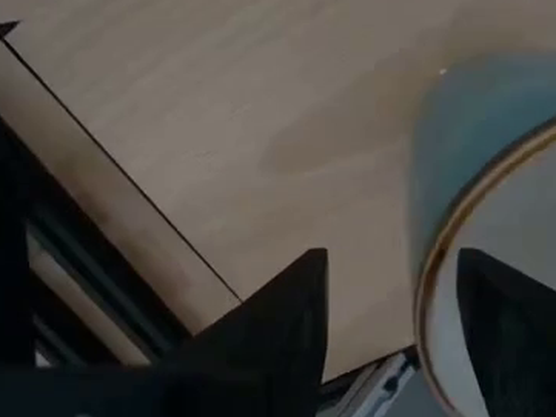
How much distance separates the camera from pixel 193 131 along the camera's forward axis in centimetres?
22.6

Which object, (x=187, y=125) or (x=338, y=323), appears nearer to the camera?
(x=187, y=125)

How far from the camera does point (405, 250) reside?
0.24m

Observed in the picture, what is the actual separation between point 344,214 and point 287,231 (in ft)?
0.10

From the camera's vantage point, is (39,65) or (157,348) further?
(157,348)

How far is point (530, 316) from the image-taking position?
6.9cm

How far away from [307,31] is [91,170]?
0.16 m

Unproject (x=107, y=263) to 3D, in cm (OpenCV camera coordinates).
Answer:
(-9.5, 3.1, 30.2)

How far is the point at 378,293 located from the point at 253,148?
9.6cm

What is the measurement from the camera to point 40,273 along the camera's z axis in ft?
1.03

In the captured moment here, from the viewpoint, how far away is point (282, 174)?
0.23 metres

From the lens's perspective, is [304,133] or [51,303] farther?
[51,303]

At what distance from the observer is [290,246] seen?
0.806 ft

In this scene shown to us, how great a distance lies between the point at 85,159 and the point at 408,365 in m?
0.21

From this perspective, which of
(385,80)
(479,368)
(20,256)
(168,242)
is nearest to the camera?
(479,368)

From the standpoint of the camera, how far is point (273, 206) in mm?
237

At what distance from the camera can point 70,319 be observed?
32.3 cm

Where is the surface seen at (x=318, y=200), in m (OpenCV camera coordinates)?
(0.019, -0.004, 0.232)

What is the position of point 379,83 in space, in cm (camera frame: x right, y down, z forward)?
(4.3, -5.2, 20.4)

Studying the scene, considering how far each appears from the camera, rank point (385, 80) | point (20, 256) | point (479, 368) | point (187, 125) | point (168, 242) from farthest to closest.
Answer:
point (168, 242) > point (20, 256) > point (187, 125) > point (385, 80) > point (479, 368)

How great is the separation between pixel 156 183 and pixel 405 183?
0.12 m

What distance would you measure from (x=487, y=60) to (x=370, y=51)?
0.05m

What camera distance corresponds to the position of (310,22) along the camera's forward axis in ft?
0.65
